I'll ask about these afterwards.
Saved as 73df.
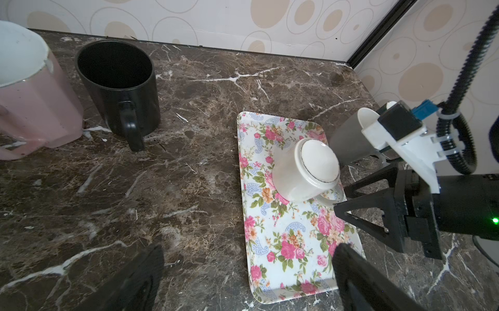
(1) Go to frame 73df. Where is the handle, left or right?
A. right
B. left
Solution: B. left
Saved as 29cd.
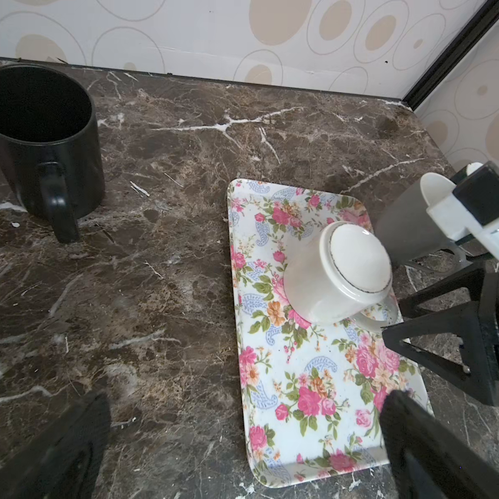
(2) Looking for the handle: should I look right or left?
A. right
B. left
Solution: B. left
